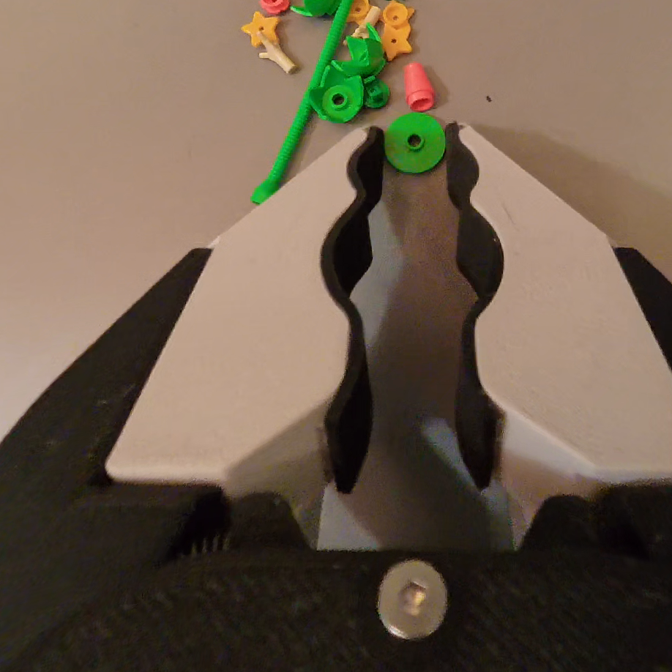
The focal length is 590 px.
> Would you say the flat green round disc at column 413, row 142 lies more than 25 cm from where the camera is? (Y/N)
N
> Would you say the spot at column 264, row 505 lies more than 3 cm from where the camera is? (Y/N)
Y
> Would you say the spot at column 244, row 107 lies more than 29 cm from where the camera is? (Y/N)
N
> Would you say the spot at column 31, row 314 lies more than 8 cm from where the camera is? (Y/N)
Y
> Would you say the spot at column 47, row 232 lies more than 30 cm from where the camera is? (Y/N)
N
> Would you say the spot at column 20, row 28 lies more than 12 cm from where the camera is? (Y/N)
Y
